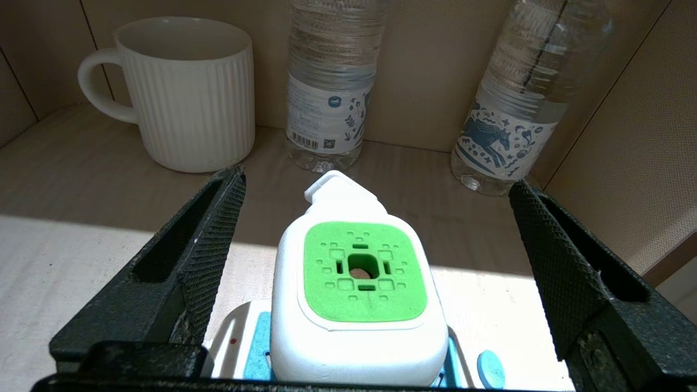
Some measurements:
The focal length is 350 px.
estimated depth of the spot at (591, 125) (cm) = 30
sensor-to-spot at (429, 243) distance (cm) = 27
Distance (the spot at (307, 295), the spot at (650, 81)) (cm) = 29
